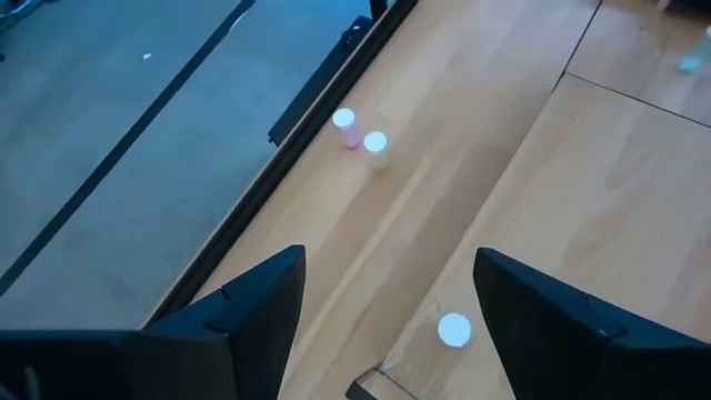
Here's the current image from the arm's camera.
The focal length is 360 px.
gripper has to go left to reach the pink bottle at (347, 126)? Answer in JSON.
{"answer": true}
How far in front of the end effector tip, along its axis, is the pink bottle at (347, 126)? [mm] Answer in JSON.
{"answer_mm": 348}
